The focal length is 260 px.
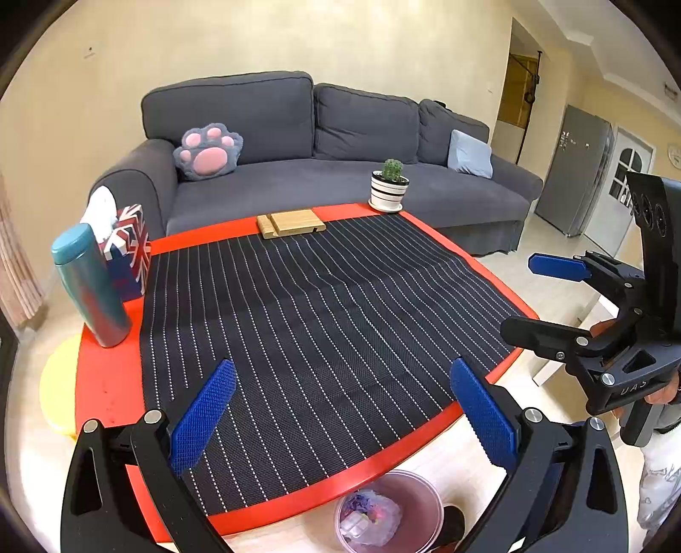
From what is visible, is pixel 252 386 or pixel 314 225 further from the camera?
pixel 314 225

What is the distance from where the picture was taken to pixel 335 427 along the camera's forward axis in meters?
0.231

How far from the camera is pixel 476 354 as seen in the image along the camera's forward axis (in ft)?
1.053

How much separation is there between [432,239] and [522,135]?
11.245 feet

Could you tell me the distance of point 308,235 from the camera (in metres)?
0.507

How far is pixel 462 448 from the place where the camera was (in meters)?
0.624

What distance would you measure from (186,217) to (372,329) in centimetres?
58.9

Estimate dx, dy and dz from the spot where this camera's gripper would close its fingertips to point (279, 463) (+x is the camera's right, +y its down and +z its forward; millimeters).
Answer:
(-58, 124, 64)

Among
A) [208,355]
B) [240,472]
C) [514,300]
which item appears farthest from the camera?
[514,300]

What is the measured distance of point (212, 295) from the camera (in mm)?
345

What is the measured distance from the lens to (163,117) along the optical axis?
701 mm

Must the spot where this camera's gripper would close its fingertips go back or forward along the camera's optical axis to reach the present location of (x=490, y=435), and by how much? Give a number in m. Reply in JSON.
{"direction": "back", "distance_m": 0.061}

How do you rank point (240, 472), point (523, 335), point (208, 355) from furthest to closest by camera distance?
point (208, 355), point (240, 472), point (523, 335)

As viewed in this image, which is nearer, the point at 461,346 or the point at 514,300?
the point at 461,346

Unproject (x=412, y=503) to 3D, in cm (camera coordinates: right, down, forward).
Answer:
(15.7, 49.1, 43.1)

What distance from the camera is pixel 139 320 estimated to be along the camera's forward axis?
11.23 inches

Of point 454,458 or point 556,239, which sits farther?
point 556,239

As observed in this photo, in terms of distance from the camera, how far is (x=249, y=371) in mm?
265

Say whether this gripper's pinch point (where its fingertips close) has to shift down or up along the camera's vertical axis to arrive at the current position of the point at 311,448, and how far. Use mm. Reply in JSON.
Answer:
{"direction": "down", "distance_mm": 115}

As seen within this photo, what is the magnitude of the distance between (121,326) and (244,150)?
0.964 metres

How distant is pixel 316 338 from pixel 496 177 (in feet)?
6.237

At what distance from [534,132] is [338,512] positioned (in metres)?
3.940

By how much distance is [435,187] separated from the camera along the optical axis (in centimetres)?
100.9

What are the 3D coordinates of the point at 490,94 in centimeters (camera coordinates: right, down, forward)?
(136.1, -180.1, 163.9)

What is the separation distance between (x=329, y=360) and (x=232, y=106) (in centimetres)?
106.4

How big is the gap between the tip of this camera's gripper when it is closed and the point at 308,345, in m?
0.183

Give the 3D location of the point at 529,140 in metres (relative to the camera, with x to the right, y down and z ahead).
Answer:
(2.423, -1.920, 2.352)
